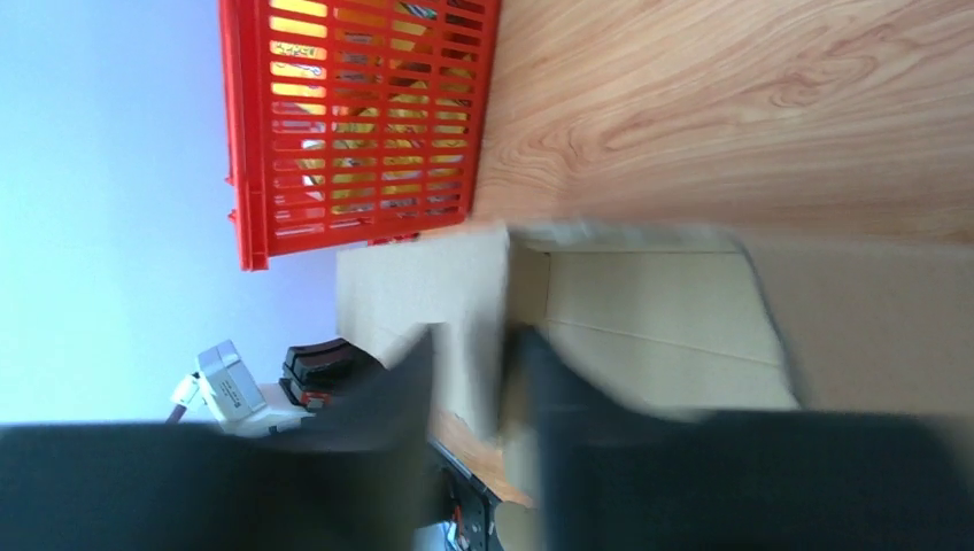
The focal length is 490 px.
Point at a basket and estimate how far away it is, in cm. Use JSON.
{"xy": [356, 75], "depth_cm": 42.3}
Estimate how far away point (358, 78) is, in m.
0.426
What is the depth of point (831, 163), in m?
0.223
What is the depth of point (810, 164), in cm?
23.1
